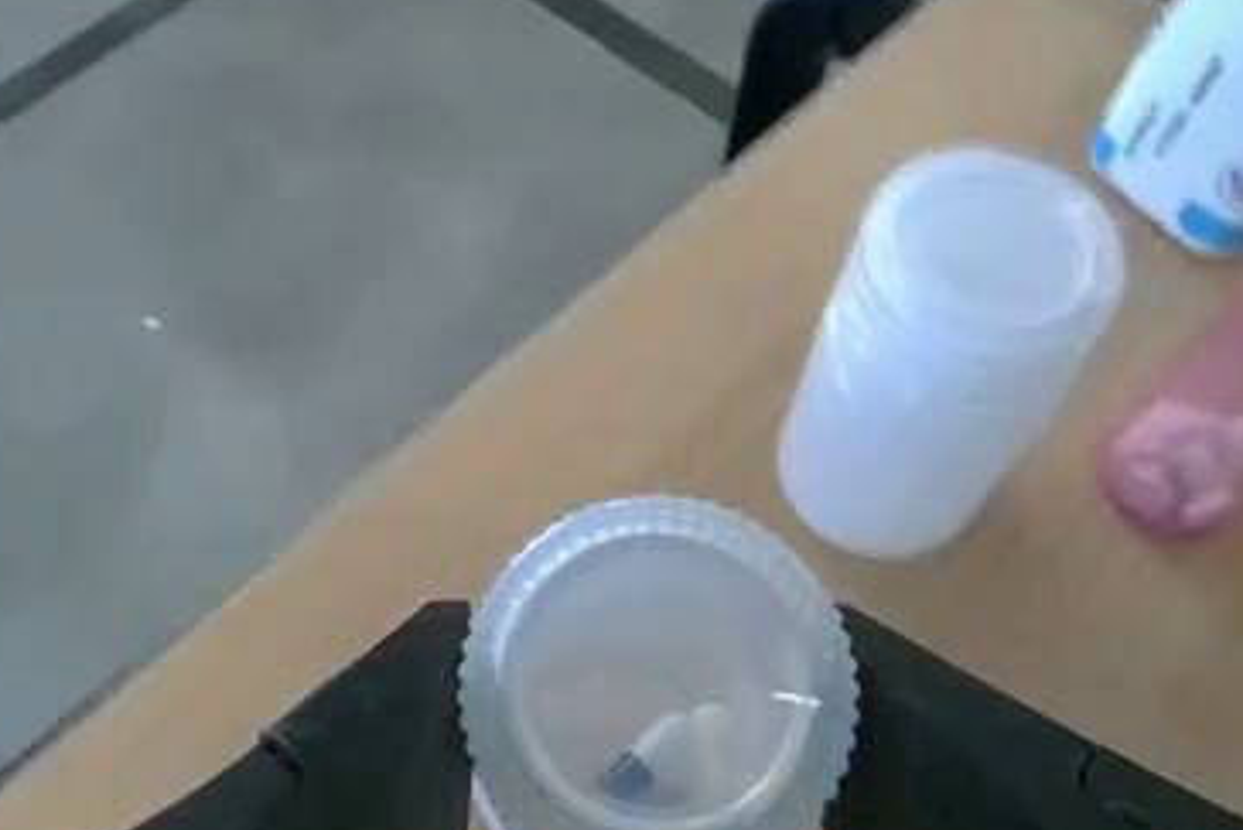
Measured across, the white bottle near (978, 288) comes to 1.3 inches.
